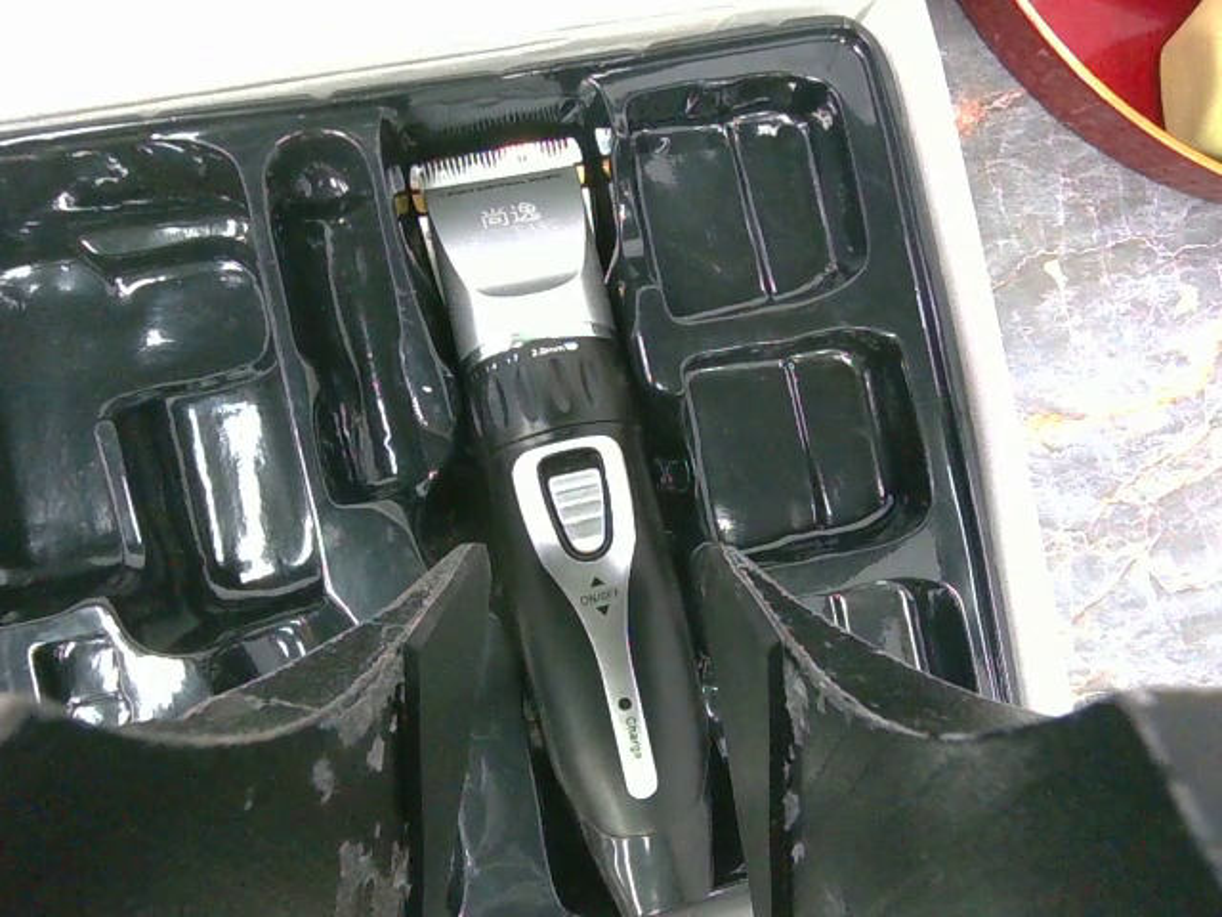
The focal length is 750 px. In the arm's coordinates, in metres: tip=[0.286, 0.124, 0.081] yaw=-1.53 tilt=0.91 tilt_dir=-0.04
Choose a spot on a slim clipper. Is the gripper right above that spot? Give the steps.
Slim clipper: at (579, 543)
Where the gripper would land: (592, 558)
Error right in the picture ≈ -0.003 m
Error up in the picture ≈ 0.003 m
Picture right, in the arm's axes = (cos(yaw), sin(yaw)) = (cos(-1.53), sin(-1.53)) = (0.041, -0.999)
Picture up, in the arm's axes = (-sin(yaw), cos(yaw)) = (0.999, 0.041)
Move = error right · picture right + error up · picture up = -0.003 · (0.041, -0.999) + 0.003 · (0.999, 0.041) = (0.003, 0.003) m
Target = tip + move = (0.286, 0.124) + (0.003, 0.003) = (0.289, 0.127) m
Length of the move = √(0.003² + 0.003²) = 0.004 m
Lined up (within 0.02 m)? 0.004 < 0.02, so yes
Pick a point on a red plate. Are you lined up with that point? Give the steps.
Red plate: at (1075, 67)
Where the gripper would land: (592, 558)
Error right in the picture ≈ 0.137 m
Error up in the picture ≈ 0.131 m
Picture right, in the arm's axes = (cos(yaw), sin(yaw)) = (cos(-1.53), sin(-1.53)) = (0.041, -0.999)
Picture up, in the arm's axes = (-sin(yaw), cos(yaw)) = (0.999, 0.041)
Move = error right · picture right + error up · picture up = 0.137 · (0.041, -0.999) + 0.131 · (0.999, 0.041) = (0.136, -0.131) m
Target = tip + move = (0.286, 0.124) + (0.136, -0.131) = (0.422, -0.007) m
Length of the move = √(0.136² + (-0.131)²) = 0.189 m
Lined up (within 0.02 m)? 0.189 ≥ 0.02, so no
